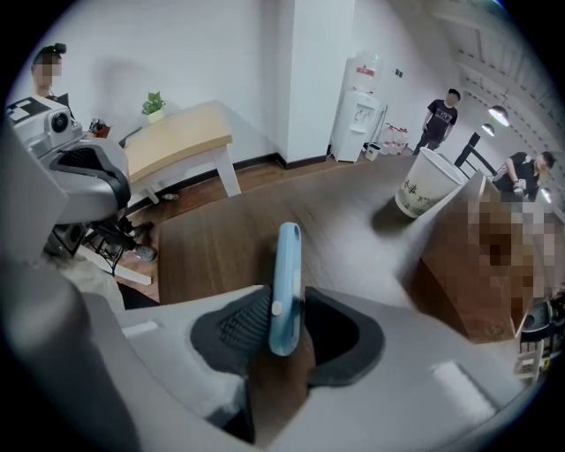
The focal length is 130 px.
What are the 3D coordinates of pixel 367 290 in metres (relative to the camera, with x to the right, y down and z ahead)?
(0.088, 0.074, 0.119)

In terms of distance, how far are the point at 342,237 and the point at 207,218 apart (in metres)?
0.171

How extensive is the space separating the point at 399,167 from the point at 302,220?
0.974ft

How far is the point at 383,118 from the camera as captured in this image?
1.462 m

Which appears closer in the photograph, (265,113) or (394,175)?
(394,175)

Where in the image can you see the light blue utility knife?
[285, 282]

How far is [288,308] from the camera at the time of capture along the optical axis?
0.285ft

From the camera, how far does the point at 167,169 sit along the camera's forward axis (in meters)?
0.284

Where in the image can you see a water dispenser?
[358, 106]

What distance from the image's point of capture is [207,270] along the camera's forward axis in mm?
122

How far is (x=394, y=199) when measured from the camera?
0.189 m

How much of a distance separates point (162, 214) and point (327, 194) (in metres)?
1.543

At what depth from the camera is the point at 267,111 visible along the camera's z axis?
3.368 feet

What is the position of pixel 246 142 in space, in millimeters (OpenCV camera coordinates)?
(-394, -807, 1204)

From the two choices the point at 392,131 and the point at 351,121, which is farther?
the point at 392,131

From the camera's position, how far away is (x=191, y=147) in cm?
27.3

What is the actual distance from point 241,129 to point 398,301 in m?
1.468

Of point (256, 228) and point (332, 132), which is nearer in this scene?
point (256, 228)

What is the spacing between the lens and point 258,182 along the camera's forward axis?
4.261 feet

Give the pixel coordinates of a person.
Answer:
[438,119]
